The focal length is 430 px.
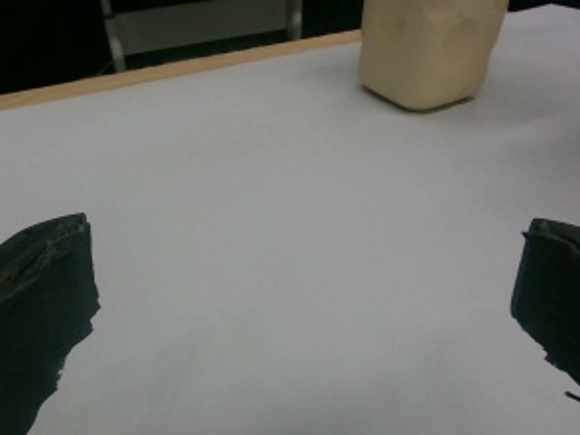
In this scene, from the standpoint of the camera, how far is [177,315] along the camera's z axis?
0.182 m

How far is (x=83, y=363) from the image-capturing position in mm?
163

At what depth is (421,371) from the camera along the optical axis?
0.165 meters

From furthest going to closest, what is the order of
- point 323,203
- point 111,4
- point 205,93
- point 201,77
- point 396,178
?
point 111,4
point 201,77
point 205,93
point 396,178
point 323,203

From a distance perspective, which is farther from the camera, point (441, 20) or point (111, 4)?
point (111, 4)

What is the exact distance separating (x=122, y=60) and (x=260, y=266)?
5.274 ft

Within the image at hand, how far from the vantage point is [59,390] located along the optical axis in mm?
153

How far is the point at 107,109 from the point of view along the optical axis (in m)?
0.345

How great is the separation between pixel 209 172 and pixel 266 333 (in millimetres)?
129

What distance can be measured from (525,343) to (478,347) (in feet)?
0.064

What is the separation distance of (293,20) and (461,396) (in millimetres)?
1854

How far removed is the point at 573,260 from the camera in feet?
0.257

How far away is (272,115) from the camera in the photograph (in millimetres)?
336

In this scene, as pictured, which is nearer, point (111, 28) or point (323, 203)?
point (323, 203)

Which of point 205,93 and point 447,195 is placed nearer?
point 447,195

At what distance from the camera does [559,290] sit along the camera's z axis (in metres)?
0.082

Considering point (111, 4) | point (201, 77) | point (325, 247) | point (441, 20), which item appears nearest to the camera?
point (325, 247)

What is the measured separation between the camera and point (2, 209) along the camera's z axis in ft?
0.781

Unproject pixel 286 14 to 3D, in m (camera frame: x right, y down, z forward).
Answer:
(-0.019, -0.844, 1.775)

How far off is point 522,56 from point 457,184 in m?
0.262

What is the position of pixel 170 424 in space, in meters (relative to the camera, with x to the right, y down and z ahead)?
(-0.042, 0.072, 0.146)

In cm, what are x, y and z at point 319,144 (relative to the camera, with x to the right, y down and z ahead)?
(2.0, -5.1, 29.9)

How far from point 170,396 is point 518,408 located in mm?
124
